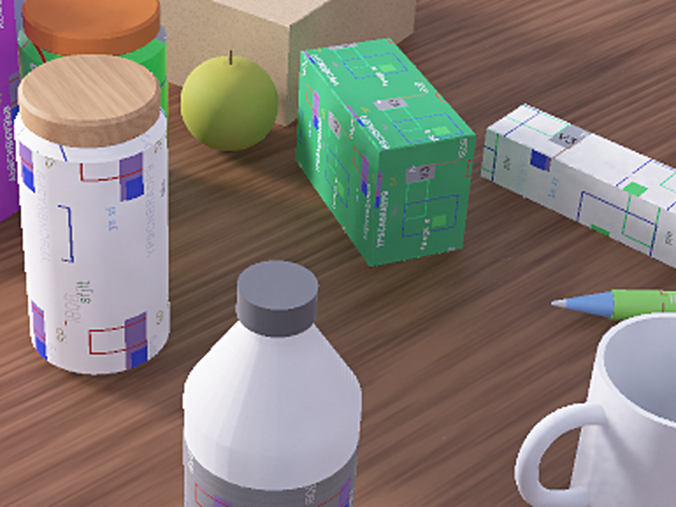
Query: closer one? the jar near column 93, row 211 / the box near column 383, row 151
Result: the jar
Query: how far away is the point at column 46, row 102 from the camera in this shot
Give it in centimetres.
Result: 69.6 cm
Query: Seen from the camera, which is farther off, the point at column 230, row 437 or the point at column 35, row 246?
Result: the point at column 35, row 246
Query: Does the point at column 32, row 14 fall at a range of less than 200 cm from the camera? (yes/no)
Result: yes
